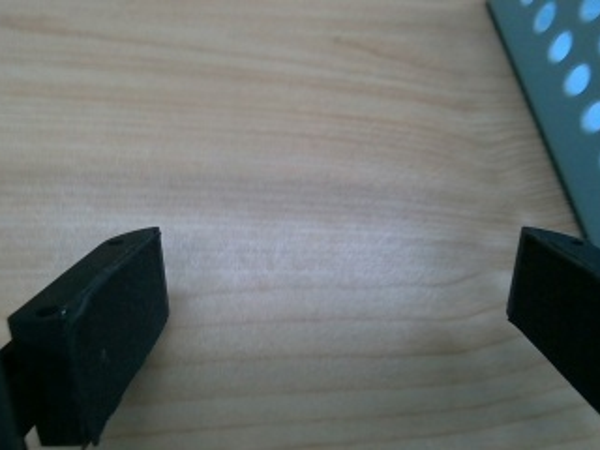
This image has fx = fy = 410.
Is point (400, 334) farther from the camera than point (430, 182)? No
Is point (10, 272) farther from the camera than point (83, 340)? Yes
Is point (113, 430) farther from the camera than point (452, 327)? No
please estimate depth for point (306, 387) 0.101 m.
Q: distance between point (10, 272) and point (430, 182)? Just about 0.124 m.
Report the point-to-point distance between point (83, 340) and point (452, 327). Around 0.092 m, point to point.
